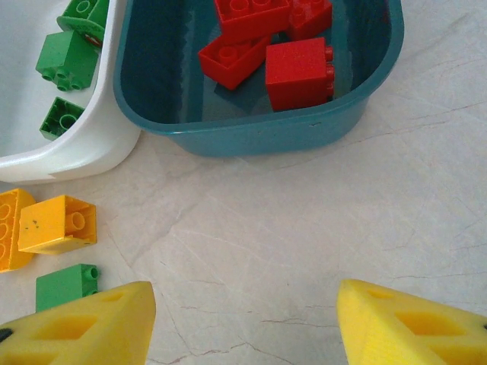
State whether the small green brick at x=67, y=289 appears to the left or right of the gripper in the photo.
left

Hey, is the white tub at x=84, y=152 more than 0.072m away from the gripper's fingertips if you measure in a straight line?
yes

On screen, must the white tub at x=84, y=152 move down or up to reach the yellow-orange brick at x=60, y=222?
down

i want the small green brick at x=67, y=289 where the yellow-orange brick at x=60, y=222 is. how far left/right, up/down and forward/back in camera terms? Measure in metres.
0.005m to the left, 0.046m up and 0.000m forward

